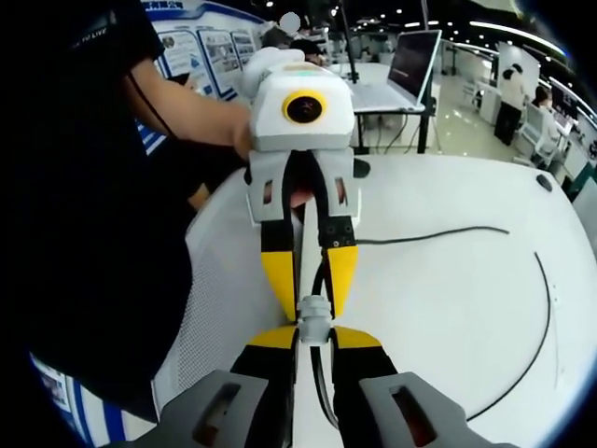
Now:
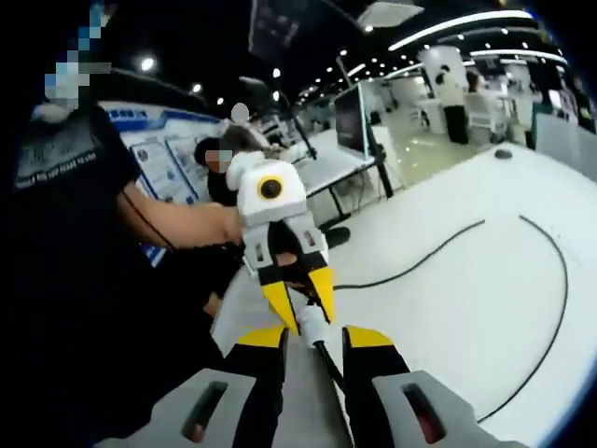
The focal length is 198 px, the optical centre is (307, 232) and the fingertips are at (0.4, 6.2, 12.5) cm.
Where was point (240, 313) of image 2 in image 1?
[223, 219]
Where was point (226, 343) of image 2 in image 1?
[200, 248]
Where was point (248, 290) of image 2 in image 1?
[240, 197]
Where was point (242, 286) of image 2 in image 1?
[236, 191]
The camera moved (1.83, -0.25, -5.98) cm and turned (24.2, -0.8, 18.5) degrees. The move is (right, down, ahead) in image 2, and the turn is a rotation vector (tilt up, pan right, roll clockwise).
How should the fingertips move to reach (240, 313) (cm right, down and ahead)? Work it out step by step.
Match in image 1: (223, 219)
Lens distortion: too large to triangulate
Estimated depth ≈ 31.2 cm
Right of the camera ≈ -11.8 cm
Down from the camera ≈ 14.1 cm
Offset = (right, down, depth) − fingertips = (-11.8, 14.1, 31.2) − (0.4, 6.2, 12.5) = (-12.2, 7.9, 18.7) cm
Is that point where the fingertips would close? no
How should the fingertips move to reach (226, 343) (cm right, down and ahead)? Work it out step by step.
Match in image 1: (200, 248)
Lens distortion: too large to triangulate
Estimated depth ≈ 25.9 cm
Right of the camera ≈ -12.9 cm
Down from the camera ≈ 17.5 cm
Offset = (right, down, depth) − fingertips = (-12.9, 17.5, 25.9) − (0.4, 6.2, 12.5) = (-13.3, 11.3, 13.4) cm
Is that point where the fingertips would close? no
